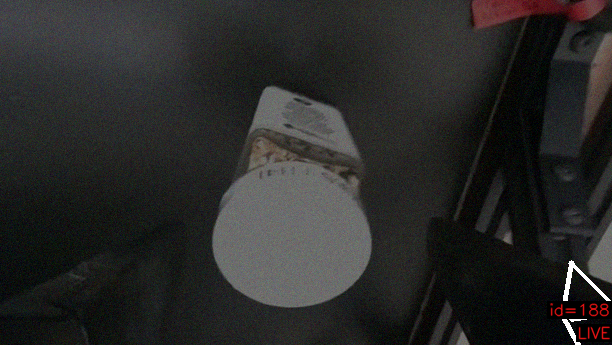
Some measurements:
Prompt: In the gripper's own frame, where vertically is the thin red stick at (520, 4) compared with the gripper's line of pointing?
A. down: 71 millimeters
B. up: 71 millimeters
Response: B.

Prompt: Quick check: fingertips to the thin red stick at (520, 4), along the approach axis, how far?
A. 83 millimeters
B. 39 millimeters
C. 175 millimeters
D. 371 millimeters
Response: A.

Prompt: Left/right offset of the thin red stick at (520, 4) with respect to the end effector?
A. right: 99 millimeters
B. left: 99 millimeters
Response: A.

